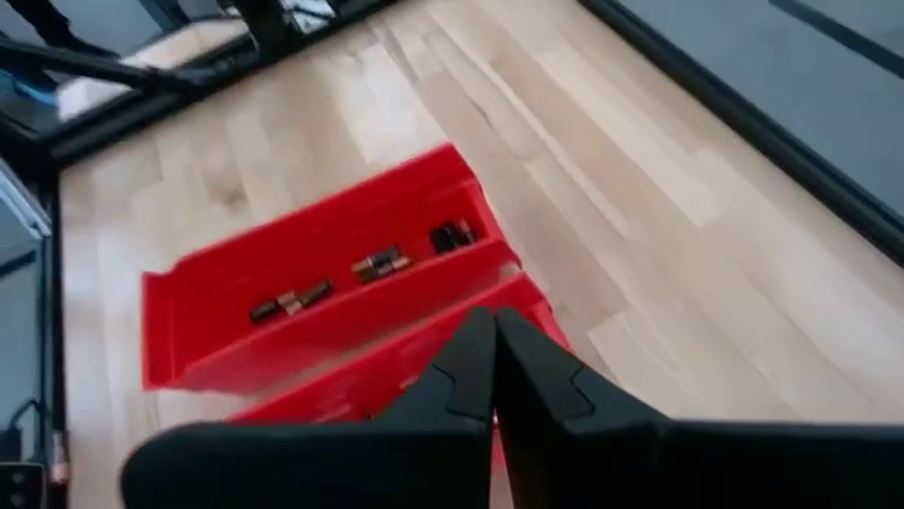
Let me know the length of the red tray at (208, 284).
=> 11.8 in
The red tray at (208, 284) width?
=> 5.0 in
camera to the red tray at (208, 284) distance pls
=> 15.8 in
